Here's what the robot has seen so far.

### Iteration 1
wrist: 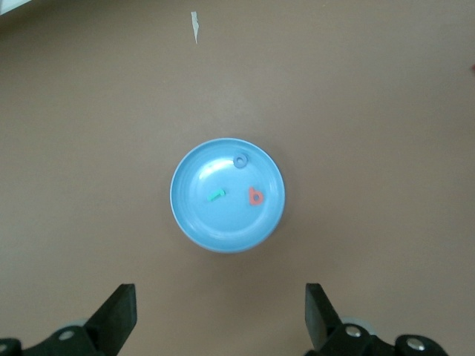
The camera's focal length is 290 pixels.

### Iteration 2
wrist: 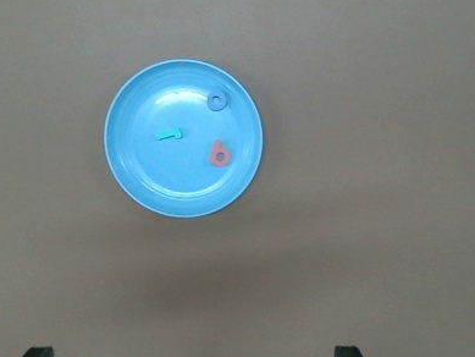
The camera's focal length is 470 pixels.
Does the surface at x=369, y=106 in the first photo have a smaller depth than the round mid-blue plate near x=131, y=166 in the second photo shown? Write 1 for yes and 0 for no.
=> 1
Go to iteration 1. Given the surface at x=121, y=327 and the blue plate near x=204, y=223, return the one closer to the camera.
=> the surface at x=121, y=327
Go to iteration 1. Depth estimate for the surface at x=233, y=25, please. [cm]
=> 50.3 centimeters
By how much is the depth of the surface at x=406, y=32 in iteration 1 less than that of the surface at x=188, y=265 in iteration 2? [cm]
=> 13.7 centimeters
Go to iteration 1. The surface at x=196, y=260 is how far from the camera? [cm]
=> 52.8 centimeters
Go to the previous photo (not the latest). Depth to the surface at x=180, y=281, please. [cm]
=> 53.0 centimeters
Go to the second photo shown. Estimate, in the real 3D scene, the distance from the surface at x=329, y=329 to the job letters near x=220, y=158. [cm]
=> 28.7 centimeters
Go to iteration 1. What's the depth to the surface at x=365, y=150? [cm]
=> 52.0 centimeters
